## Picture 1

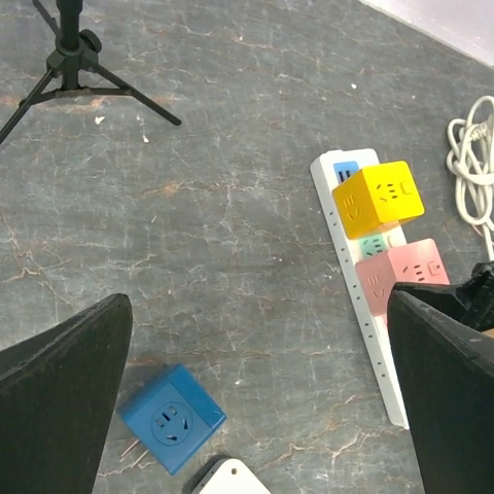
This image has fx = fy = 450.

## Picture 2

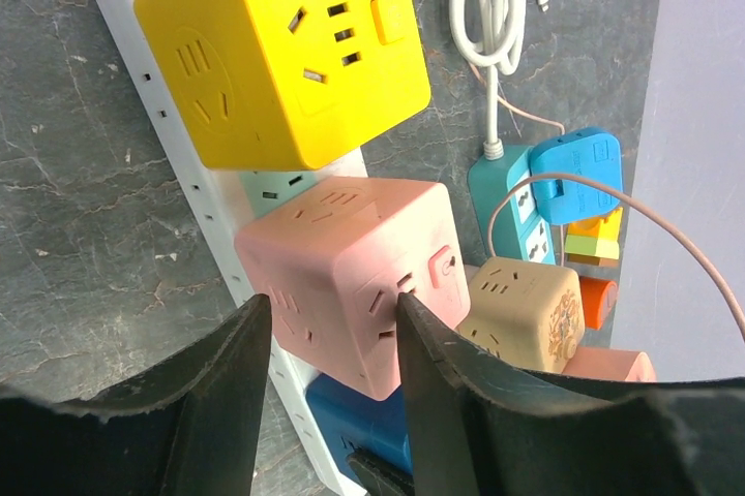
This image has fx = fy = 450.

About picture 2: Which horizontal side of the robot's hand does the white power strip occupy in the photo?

left

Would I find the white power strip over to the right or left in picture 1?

right

